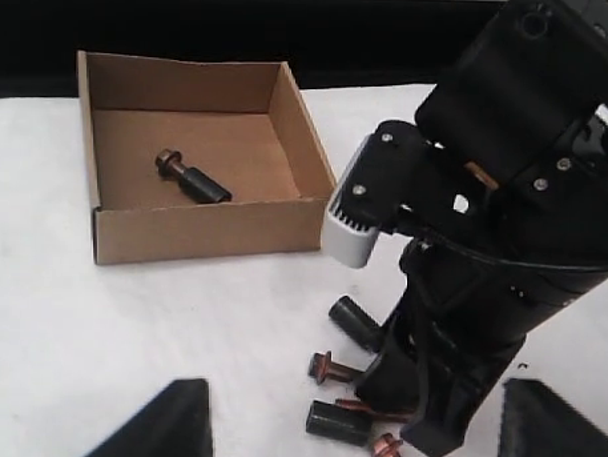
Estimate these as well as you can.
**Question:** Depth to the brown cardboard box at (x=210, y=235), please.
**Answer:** 412 mm

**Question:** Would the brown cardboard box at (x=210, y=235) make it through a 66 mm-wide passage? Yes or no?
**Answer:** No

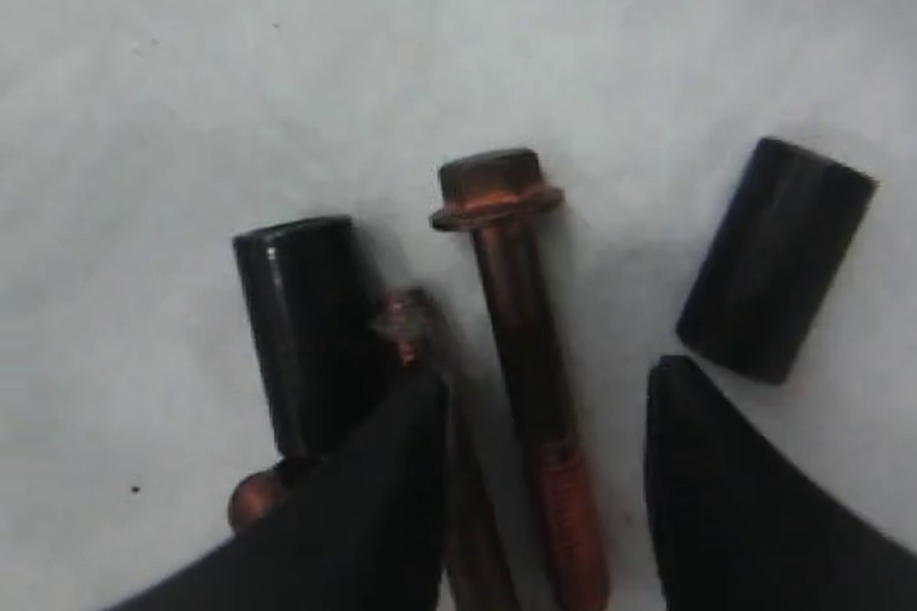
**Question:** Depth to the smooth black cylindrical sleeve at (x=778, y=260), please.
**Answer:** 119 mm

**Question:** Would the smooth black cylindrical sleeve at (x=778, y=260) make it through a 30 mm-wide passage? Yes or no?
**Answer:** Yes

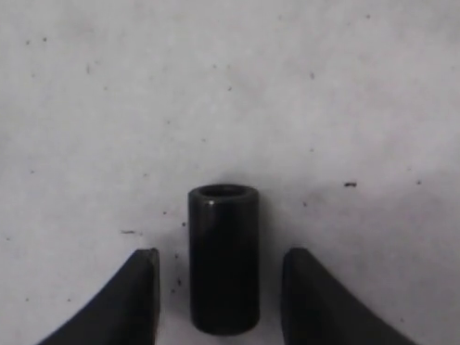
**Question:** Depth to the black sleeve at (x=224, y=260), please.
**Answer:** 107 mm

